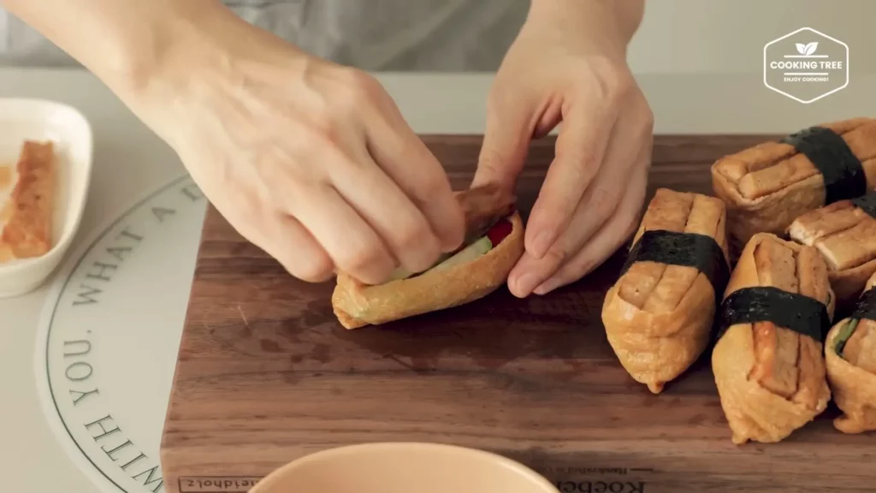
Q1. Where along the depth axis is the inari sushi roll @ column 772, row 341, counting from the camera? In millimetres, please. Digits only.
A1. 509

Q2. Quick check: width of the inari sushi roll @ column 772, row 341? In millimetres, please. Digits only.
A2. 43

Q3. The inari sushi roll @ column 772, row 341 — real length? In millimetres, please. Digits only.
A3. 85

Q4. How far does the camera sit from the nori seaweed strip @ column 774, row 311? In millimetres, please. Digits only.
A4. 520

